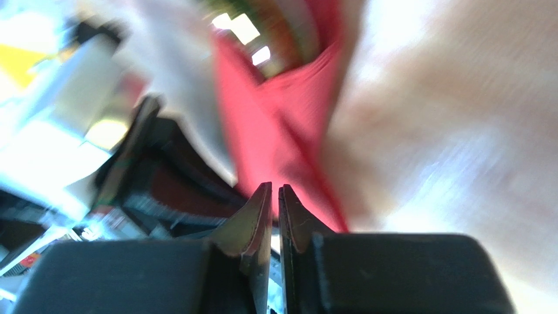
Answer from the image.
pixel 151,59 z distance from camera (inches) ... 7.5
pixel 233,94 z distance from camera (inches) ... 5.2
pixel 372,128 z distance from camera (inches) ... 4.1
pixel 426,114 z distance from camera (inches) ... 3.4
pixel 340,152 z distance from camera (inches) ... 5.0
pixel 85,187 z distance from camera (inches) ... 5.0
